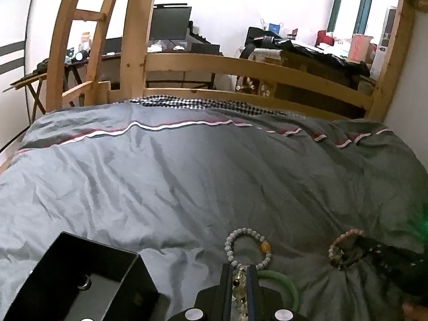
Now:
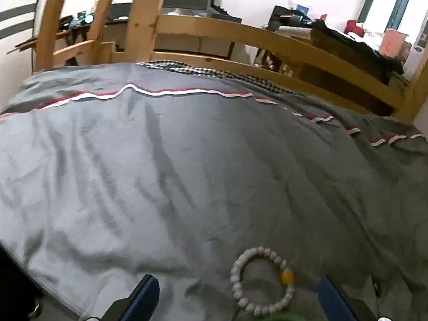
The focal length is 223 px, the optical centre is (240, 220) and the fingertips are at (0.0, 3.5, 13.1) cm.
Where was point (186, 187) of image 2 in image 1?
[188, 193]
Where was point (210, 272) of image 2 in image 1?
[210, 245]
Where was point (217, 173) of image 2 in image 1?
[208, 182]
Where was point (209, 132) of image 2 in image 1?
[200, 154]
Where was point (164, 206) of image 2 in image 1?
[176, 206]
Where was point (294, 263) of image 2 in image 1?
[270, 238]
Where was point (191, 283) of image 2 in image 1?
[198, 251]
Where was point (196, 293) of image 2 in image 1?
[202, 257]
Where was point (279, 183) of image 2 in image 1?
[255, 185]
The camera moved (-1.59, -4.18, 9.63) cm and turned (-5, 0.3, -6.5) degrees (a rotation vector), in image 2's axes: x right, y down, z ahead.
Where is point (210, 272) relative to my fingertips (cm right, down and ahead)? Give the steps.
In image 1: (210, 245)
Lens distortion: small
With the camera's turn undone = (210, 245) rotated by (5, -0.3, 6.5) degrees = (207, 222)
Disparity in y = 222 - 272 = -50 px
Pixels from centre = 222 - 220 = 2 px
Depth = (focal length × move down - pixels from centre × move ahead) / disparity = (223 × (-4.18) - 2 × 9.63) / (-50) = (-932.14 - 19.26) / (-50) = -951.4 / (-50) = 19.0 cm
Right of the camera = (x - centre x) × depth / focal length = (210 - 240) × 19.0 / 223 = -2.6 cm
Down from the camera = (y - centre y) × depth / focal length = (272 - 220) × 19.0 / 223 = 4.4 cm
Offset = (right, down, depth) - fingertips = (-2.6, 4.4, 19.0) - (0.0, 3.5, 13.1) = (-2.6, 0.9, 5.9) cm
Is that point where the fingertips would close? no
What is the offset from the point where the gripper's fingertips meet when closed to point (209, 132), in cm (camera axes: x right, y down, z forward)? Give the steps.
In image 1: (200, 154)
Lens distortion: small
With the camera's turn undone = (200, 154) rotated by (5, -0.3, 6.5) degrees = (207, 128)
Disparity in y = 128 - 132 = -4 px, too small to triangulate
Depth by eye ≈ 29.4 cm
Right of the camera ≈ -4.3 cm
Down from the camera ≈ -12.4 cm
Offset = (right, down, depth) - fingertips = (-4.3, -12.4, 29.4) - (0.0, 3.5, 13.1) = (-4.3, -15.9, 16.3) cm
Is that point where the fingertips would close? no
